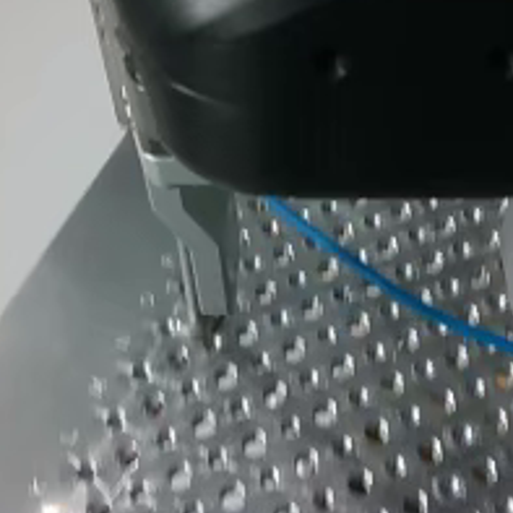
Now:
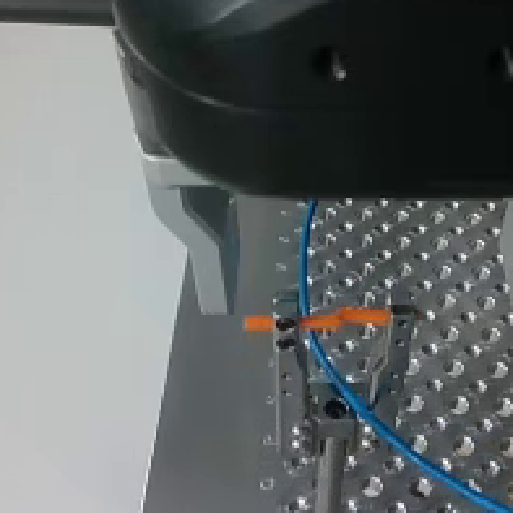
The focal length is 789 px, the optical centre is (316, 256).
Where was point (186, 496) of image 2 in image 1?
[114, 213]
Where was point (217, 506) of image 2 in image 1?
[137, 229]
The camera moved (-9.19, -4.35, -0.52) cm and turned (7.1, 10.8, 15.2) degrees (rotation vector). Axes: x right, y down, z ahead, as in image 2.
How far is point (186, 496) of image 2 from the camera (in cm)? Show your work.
In image 1: (114, 213)
Lens distortion: small
With the camera's turn undone = (114, 213) rotated by (-7.1, -10.8, -15.2) degrees = (-46, 390)
Parallax in x = -46 - 186 = -232 px
Pixels from centre = -46 - 316 = -362 px
Depth = (focal length · move right - pixels from centre · move ahead) / parallax = (789 · (-9.19) - (-362) · (-0.52)) / (-232) = (-7250.91 - 188.24) / (-232) = -7439.15 / (-232) = 32.1 cm
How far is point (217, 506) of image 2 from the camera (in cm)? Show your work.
In image 1: (137, 229)
Lens distortion: small
With the camera's turn undone = (137, 229) rotated by (-7.1, -10.8, -15.2) degrees = (-16, 400)
Parallax in x = -16 - 217 = -233 px
Pixels from centre = -16 - 316 = -332 px
Depth = (focal length · move right - pixels from centre · move ahead) / parallax = (789 · (-9.19) - (-332) · (-0.52)) / (-233) = (-7250.91 - 172.64) / (-233) = -7423.55 / (-233) = 31.9 cm
